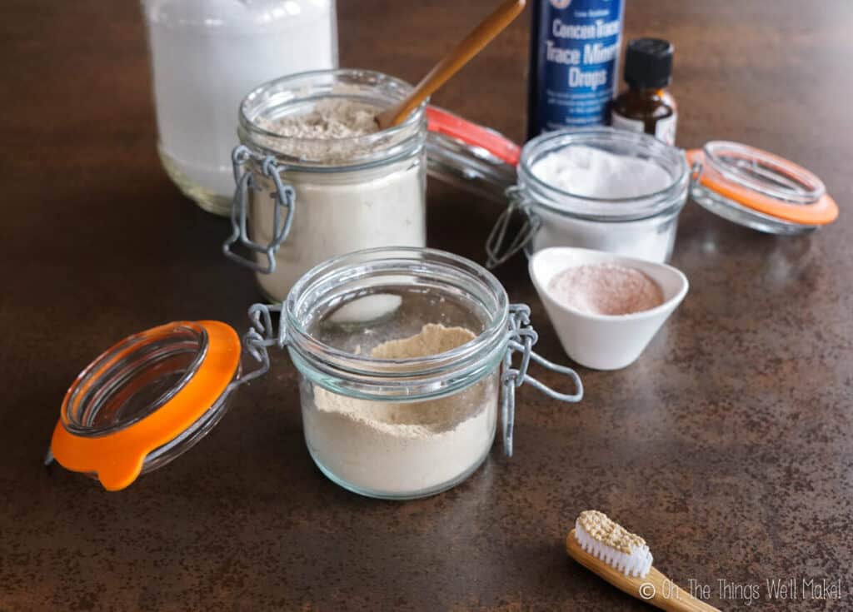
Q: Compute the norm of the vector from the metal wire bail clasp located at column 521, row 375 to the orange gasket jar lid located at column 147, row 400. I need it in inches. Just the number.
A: 6.2
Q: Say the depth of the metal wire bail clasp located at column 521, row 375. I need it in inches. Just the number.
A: 24.4
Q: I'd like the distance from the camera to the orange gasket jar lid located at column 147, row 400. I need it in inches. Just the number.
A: 25.5
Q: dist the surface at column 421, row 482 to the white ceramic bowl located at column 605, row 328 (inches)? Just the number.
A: 4.6
